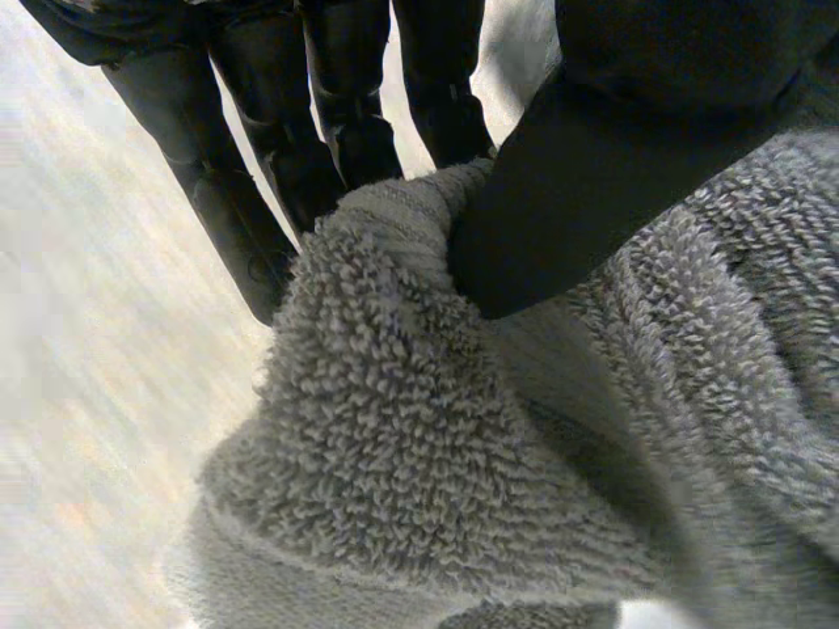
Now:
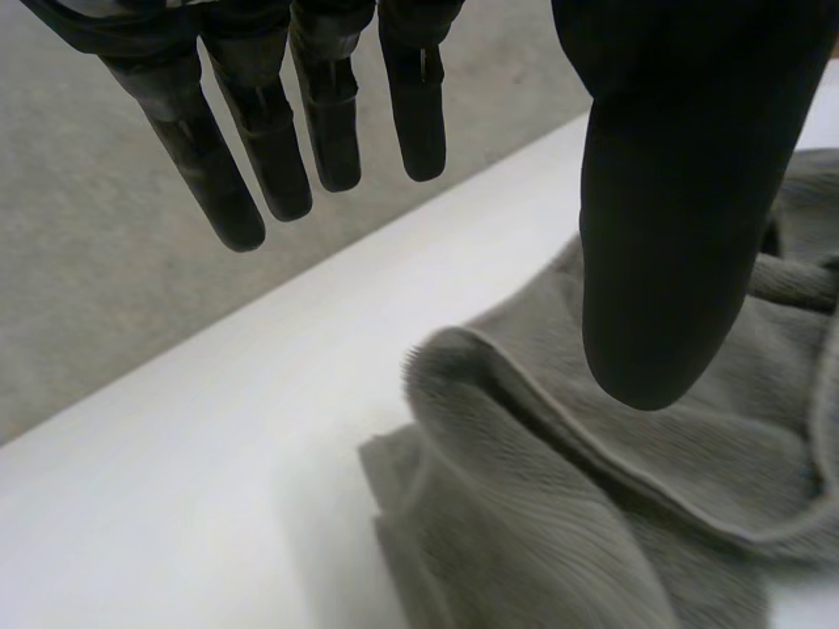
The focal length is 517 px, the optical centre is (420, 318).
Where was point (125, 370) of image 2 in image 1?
out of view
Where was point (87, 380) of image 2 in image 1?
out of view
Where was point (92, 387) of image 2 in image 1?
out of view
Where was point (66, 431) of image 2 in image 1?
out of view
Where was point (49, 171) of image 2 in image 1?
[66, 378]
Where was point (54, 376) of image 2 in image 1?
out of view
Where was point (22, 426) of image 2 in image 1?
out of view
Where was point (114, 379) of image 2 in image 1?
out of view
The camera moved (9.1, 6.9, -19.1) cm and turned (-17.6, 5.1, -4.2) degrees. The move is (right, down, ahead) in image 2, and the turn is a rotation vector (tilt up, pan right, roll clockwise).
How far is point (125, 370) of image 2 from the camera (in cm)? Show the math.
In image 1: out of view, so can't triangulate
Depth by eye ~ 69.3 cm
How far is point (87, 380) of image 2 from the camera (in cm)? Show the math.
In image 1: out of view, so can't triangulate
Depth by eye ~ 67.6 cm
